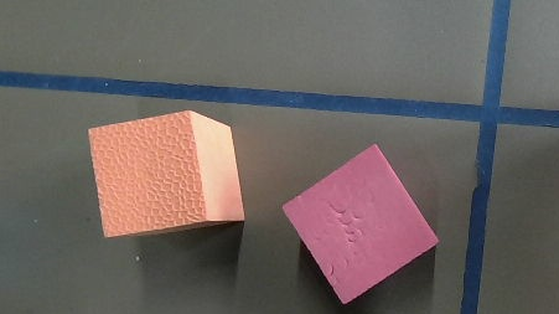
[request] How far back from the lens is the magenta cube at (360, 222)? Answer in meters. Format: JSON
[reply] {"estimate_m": 0.297}
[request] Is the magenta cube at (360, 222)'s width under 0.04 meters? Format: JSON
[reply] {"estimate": false}
